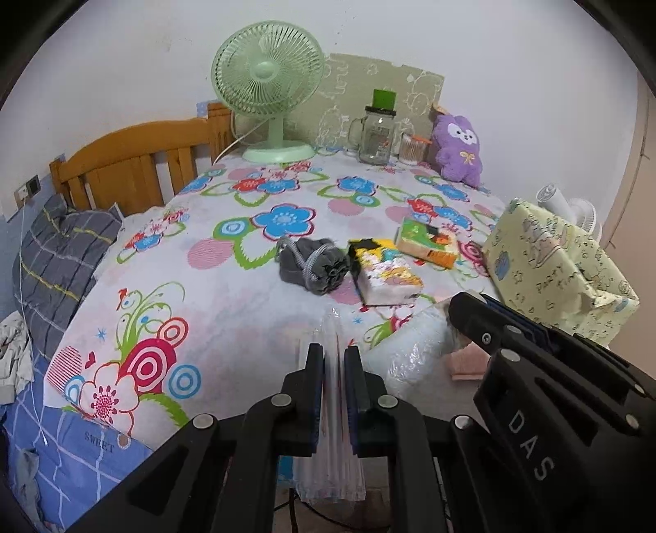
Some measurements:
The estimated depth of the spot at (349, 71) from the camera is 19.1 inches.
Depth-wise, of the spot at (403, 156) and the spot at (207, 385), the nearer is the spot at (207, 385).
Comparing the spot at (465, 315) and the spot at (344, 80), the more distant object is the spot at (344, 80).
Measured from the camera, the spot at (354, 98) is 21.3 inches away.
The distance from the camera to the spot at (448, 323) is 5.0 inches.
